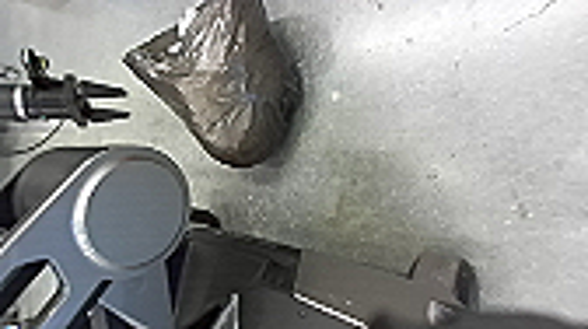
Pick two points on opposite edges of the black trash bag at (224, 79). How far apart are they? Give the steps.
Real span ≈ 22.9 cm
Edge pixels: (182, 119), (272, 36)
Span in the image = √((272 - 182)² + (119 - 36)²) = 122 px
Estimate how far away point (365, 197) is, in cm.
58.0
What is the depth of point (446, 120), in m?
0.50
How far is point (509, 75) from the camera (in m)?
0.45
